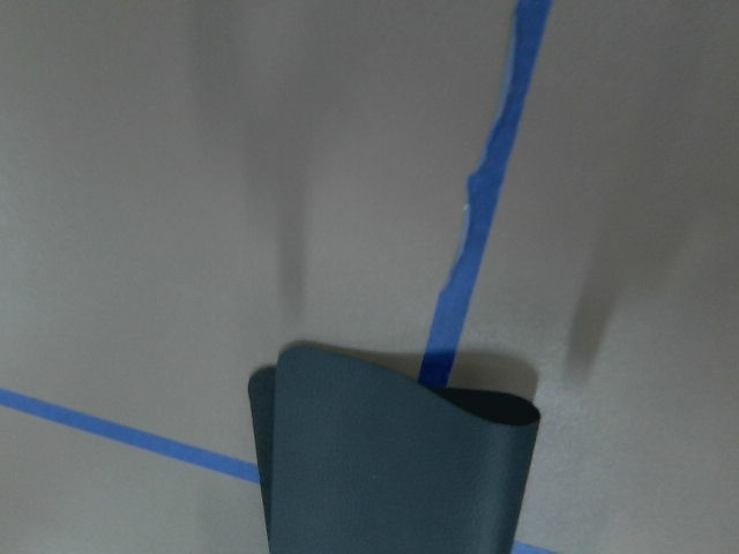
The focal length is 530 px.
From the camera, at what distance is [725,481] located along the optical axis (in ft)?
0.544

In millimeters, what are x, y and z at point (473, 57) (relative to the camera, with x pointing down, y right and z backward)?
(-54, 26, -132)

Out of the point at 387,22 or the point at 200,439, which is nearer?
the point at 387,22

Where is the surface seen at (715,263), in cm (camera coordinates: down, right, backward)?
(-0.3, 9.1, -14.0)

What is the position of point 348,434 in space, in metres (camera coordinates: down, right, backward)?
(0.052, -0.007, -0.174)

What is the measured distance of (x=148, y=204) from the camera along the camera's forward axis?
0.168 metres

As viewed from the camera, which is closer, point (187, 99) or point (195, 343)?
point (187, 99)

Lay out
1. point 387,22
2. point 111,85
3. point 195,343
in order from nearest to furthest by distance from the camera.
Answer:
point 387,22 < point 111,85 < point 195,343

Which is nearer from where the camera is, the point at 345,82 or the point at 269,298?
the point at 345,82

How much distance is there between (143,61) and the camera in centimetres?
15.0

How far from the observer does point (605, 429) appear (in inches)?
6.57

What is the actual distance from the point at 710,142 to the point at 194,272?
0.151 m

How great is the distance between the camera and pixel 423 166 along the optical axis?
0.477ft

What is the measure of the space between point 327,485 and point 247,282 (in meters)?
0.075

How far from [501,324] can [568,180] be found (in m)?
0.046

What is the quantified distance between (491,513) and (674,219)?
101 millimetres

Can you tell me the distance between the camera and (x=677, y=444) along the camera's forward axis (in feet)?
0.538

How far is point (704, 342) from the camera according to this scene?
0.149 m

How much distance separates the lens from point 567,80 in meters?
0.130

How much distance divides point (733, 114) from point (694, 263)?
3.8 centimetres

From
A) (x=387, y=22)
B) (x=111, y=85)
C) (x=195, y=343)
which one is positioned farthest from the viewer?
(x=195, y=343)

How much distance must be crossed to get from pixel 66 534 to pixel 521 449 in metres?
0.221

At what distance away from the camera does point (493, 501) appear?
0.163m
